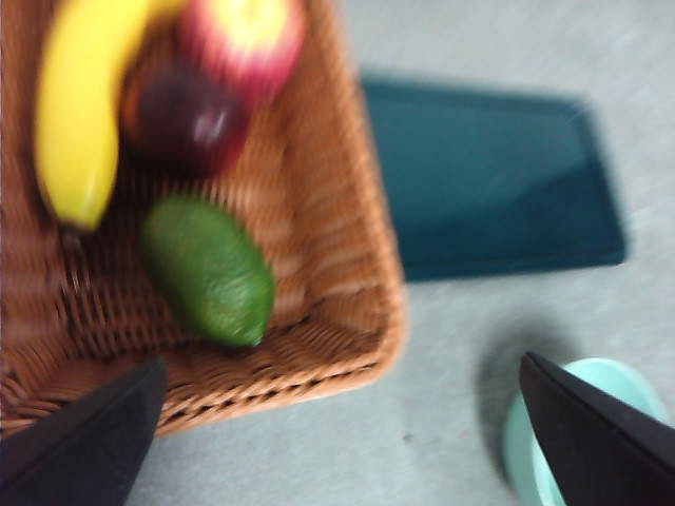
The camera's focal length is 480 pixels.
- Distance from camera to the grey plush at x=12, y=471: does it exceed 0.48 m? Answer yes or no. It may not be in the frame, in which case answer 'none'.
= none
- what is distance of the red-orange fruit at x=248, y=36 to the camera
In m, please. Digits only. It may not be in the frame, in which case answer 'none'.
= 0.257
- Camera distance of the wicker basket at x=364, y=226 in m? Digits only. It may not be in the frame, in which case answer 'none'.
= 0.267
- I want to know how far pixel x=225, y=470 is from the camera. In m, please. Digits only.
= 0.264
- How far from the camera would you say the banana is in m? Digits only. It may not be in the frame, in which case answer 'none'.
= 0.235
